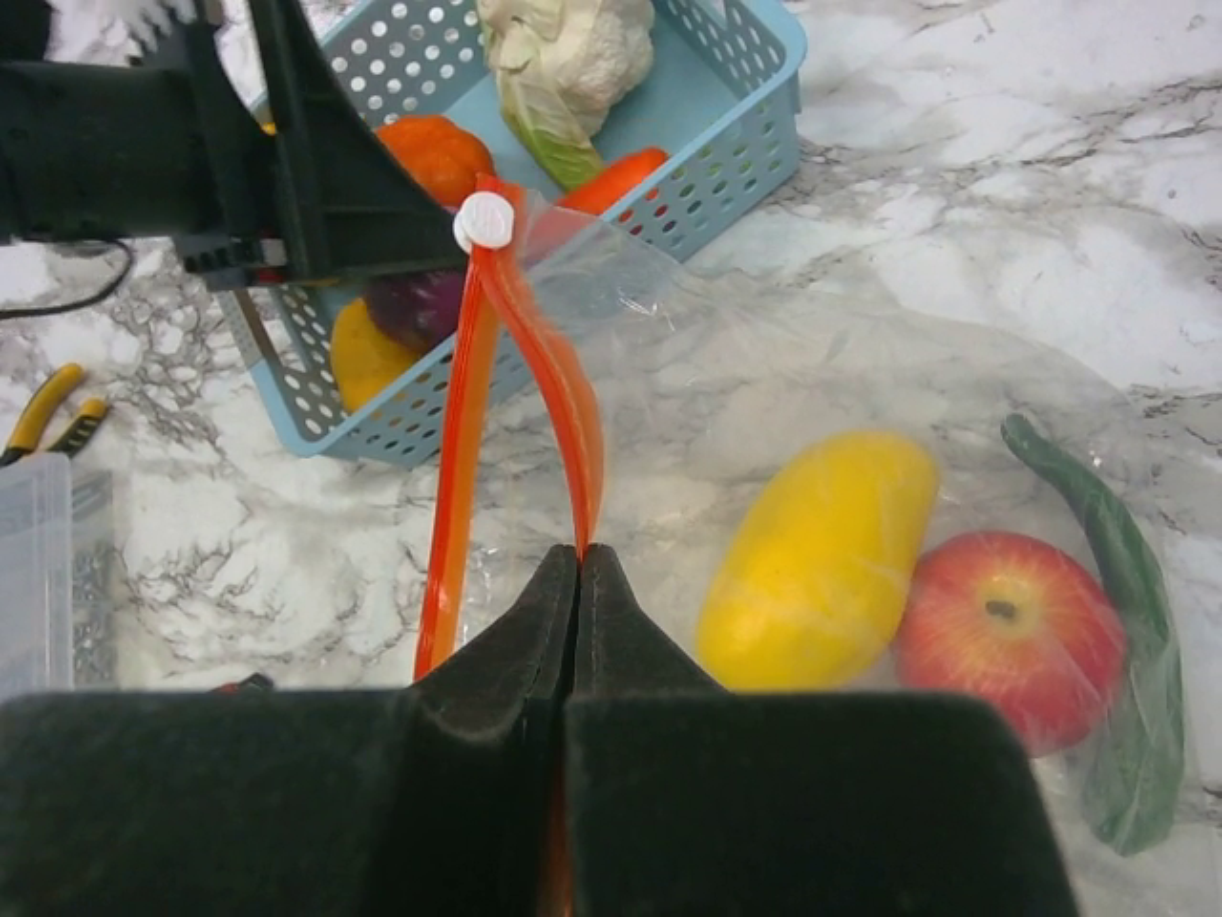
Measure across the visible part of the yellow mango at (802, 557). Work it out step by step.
Actual span ≈ 6.0 cm
Edges: (735, 535), (905, 592)
Span in pixels = √((905 − 735)² + (592 − 535)²) = 179 px
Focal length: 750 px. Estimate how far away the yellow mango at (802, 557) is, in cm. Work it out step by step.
Distance from the camera = focal length × actual span / span in pixels = 750 × 6.0 / 179 = 25.1 cm
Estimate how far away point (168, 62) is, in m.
0.254
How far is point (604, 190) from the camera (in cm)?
36.0
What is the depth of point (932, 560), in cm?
26.2
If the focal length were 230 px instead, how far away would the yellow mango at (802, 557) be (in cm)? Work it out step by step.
Distance from the camera = focal length × actual span / span in pixels = 230 × 6.0 / 179 = 7.7 cm
